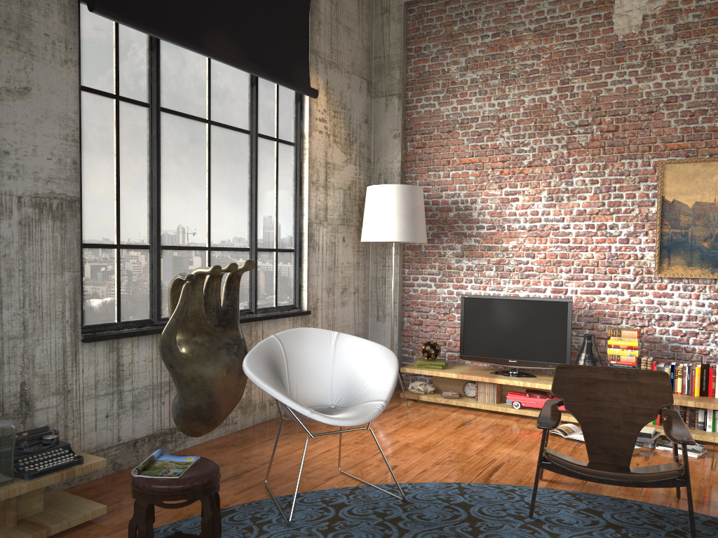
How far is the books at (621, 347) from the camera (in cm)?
573.5
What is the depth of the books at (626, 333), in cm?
573.8
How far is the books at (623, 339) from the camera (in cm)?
573.3
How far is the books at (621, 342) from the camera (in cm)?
572.9
